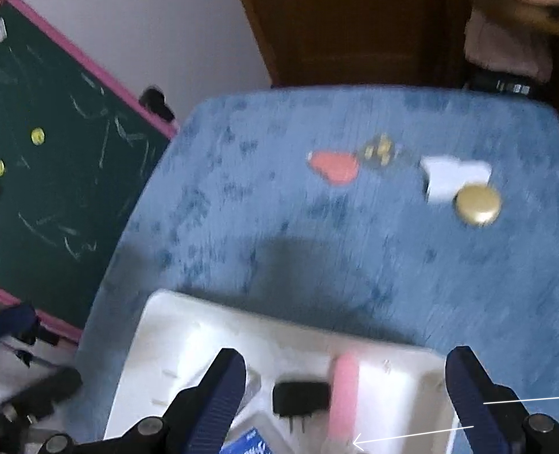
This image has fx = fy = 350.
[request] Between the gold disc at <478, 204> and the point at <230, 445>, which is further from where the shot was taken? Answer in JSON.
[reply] {"estimate": "gold disc at <478, 204>"}
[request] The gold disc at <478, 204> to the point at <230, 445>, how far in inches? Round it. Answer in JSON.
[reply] {"estimate_in": 14}
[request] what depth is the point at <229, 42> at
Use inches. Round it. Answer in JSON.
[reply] {"estimate_in": 52}
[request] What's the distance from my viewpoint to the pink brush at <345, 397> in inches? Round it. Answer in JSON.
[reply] {"estimate_in": 11}
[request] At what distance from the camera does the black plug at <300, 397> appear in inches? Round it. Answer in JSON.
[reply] {"estimate_in": 12}
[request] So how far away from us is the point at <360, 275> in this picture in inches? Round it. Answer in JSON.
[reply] {"estimate_in": 15}
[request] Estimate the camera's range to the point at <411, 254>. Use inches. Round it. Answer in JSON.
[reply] {"estimate_in": 14}
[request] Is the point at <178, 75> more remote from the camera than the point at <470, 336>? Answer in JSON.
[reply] {"estimate": true}
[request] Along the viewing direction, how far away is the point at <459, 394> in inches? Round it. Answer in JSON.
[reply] {"estimate_in": 3}
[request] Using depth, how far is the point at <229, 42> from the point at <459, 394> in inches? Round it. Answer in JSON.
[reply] {"estimate_in": 59}
